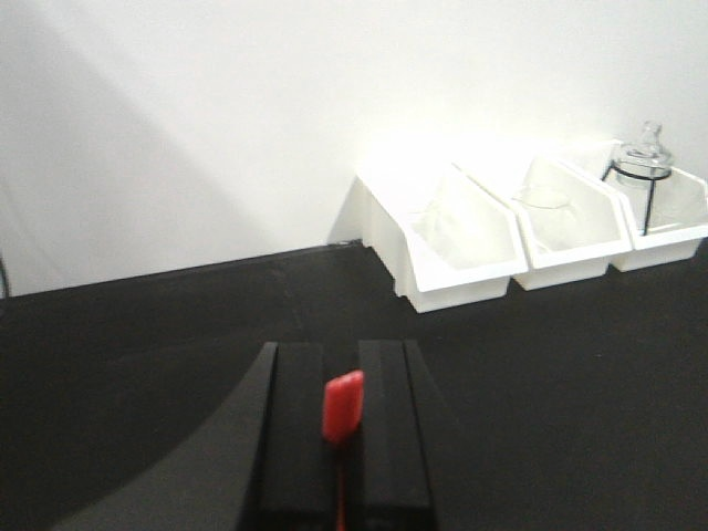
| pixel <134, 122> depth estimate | 69 cm |
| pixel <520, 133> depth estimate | 88 cm |
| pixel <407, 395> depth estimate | 9 cm |
